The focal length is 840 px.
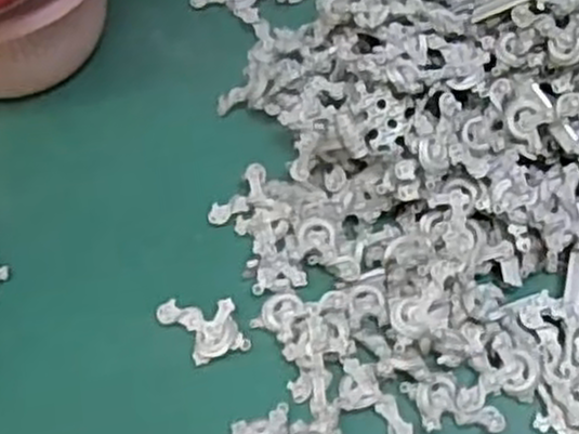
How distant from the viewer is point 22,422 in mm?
448

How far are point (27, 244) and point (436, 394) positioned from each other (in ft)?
0.785

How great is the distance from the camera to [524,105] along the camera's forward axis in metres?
0.446

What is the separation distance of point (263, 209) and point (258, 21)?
0.151m

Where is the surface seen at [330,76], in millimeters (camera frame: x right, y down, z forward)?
(28, -90, 531)

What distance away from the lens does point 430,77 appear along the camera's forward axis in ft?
1.487

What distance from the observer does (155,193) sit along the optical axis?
51.5 cm

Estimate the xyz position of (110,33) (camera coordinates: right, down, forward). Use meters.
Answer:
(-0.120, -0.129, 0.590)

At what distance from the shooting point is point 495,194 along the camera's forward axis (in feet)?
1.452

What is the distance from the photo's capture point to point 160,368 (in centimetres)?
45.5

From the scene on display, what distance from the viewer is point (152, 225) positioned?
50.2 centimetres

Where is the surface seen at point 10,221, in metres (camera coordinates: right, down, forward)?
(-0.153, -0.001, 0.508)

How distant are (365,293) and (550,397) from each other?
0.354 ft

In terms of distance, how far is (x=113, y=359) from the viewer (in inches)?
18.20

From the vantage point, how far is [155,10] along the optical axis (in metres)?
0.595
